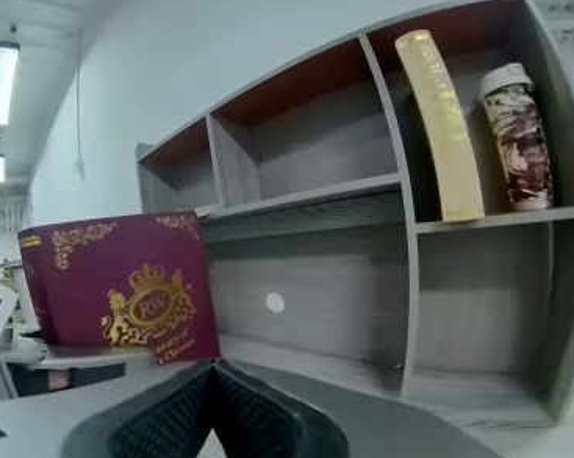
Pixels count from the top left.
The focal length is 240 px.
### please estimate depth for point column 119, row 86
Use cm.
Point column 119, row 86 sits about 82 cm away.

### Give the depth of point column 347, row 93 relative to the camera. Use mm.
Close to 437 mm.

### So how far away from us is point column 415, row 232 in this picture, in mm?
Somewhere near 293 mm.

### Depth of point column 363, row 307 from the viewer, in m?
Point column 363, row 307 sits about 0.46 m away.

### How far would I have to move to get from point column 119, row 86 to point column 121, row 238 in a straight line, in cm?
Best guess: 114 cm.

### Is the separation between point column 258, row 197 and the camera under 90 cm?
yes

